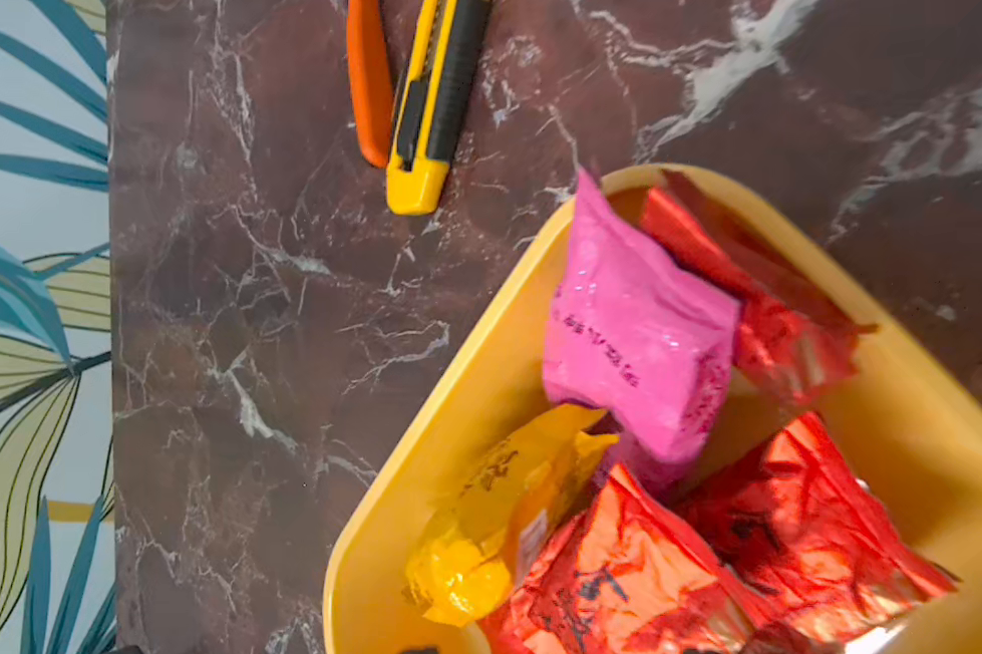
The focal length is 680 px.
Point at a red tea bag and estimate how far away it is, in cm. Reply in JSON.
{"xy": [801, 334], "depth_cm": 14.2}
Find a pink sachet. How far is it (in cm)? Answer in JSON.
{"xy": [641, 329], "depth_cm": 17.2}
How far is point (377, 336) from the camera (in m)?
0.355
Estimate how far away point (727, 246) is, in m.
0.148
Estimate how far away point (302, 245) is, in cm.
39.5
